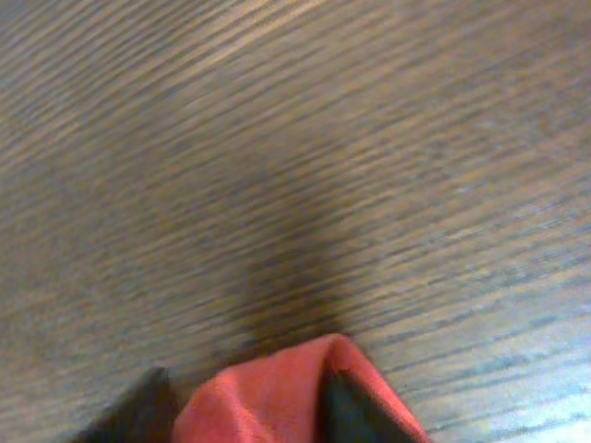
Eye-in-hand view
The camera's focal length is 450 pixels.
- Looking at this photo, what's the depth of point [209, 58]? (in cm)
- roughly 10.8 cm
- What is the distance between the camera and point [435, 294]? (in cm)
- roughly 10.0 cm
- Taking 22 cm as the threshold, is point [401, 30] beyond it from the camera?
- no
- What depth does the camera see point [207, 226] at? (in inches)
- roughly 4.3 in
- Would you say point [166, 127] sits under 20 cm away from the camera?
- yes
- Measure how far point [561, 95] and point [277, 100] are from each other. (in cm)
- roughly 5.9 cm
